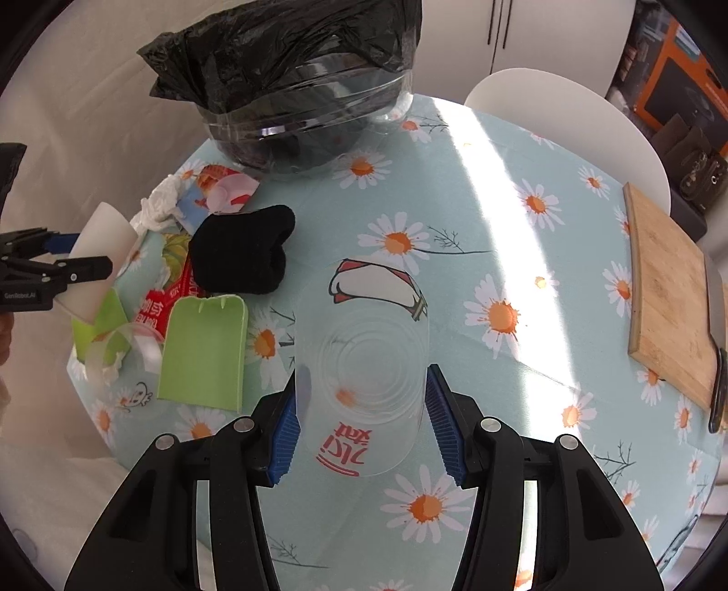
(1) Tell me if the point at (542, 445) is beyond 0.15 meters from the camera. Return a boolean.
Solution: False
(2) distance camera the point at (466, 285)
[m]
Solution: It's about 0.210 meters away.
(3) Can you see whether the point at (477, 436) or the point at (414, 157) is farther from the camera?
Solution: The point at (414, 157) is deeper.
